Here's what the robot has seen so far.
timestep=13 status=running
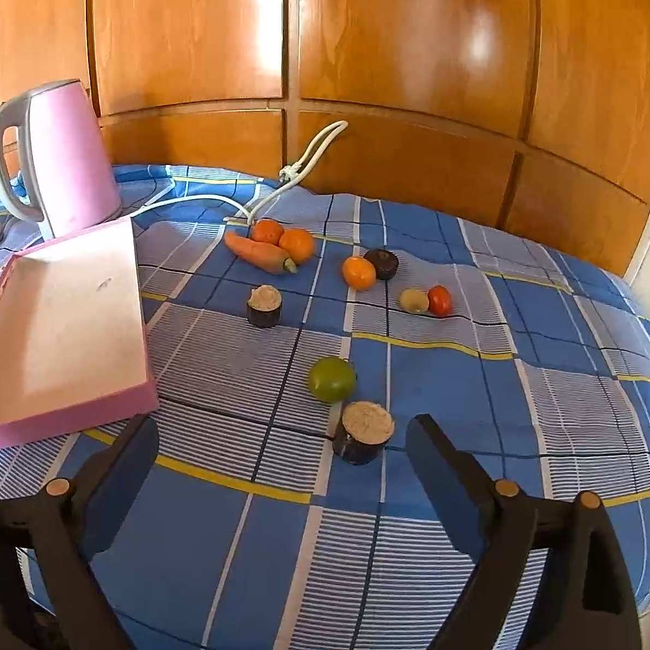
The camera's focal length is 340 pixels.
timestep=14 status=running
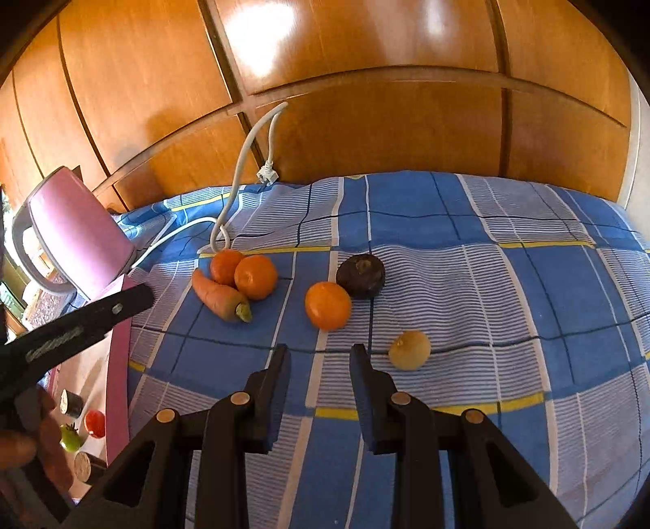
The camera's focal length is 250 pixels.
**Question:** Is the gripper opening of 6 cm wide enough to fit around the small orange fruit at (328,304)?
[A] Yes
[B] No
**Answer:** A

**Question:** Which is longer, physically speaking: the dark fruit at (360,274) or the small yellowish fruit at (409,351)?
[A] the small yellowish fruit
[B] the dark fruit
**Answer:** B

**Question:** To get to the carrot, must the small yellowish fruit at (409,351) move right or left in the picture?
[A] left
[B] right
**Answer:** A

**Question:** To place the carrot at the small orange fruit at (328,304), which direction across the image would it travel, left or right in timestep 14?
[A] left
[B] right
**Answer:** B

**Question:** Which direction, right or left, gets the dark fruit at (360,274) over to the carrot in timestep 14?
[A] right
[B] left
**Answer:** B

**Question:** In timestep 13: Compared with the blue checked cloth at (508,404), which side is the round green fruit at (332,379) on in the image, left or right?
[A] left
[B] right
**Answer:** A

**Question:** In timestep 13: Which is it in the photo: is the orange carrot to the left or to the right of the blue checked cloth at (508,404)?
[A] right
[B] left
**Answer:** B

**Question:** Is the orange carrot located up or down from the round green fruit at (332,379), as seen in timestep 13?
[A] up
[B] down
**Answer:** A

